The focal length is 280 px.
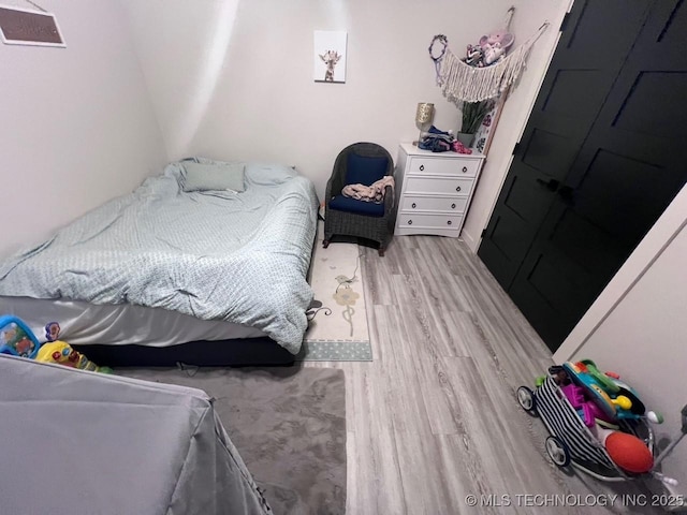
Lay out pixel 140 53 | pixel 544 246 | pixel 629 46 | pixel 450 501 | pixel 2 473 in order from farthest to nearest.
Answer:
pixel 140 53, pixel 544 246, pixel 629 46, pixel 450 501, pixel 2 473

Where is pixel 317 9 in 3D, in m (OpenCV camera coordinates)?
(-0.21, -1.99, 2.23)

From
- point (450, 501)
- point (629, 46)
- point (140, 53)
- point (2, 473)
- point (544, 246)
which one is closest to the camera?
point (2, 473)

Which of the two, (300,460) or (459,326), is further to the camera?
(459,326)

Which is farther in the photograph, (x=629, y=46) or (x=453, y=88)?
(x=453, y=88)

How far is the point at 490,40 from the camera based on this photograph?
2.23 meters

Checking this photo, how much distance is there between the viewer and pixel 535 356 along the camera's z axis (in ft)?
5.64

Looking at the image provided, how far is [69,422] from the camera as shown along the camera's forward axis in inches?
19.8

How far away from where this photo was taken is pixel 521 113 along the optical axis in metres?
2.11

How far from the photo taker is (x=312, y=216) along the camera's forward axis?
2346 millimetres

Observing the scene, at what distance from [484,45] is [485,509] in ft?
9.90

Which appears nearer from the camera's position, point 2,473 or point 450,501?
point 2,473

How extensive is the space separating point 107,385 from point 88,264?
1.06 metres

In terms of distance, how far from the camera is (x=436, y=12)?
225 cm

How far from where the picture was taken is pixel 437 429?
52.5 inches

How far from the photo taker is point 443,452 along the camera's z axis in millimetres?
1256

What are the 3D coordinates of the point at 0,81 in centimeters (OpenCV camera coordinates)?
(-172, -88, 139)

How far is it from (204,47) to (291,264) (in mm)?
2212

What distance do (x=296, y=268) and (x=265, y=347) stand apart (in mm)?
440

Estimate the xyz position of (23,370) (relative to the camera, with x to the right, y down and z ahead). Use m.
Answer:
(-0.66, 0.23, 0.57)

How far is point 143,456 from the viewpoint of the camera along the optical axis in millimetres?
476

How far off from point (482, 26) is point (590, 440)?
2899 millimetres

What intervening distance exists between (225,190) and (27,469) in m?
2.29
